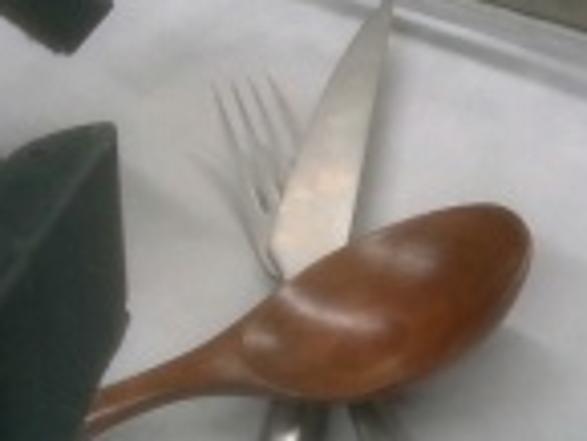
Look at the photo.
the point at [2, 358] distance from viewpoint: 0.067 metres
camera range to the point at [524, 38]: 0.268 metres
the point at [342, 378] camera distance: 0.182 metres
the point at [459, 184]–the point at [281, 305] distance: 0.071 metres
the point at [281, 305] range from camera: 0.192 metres
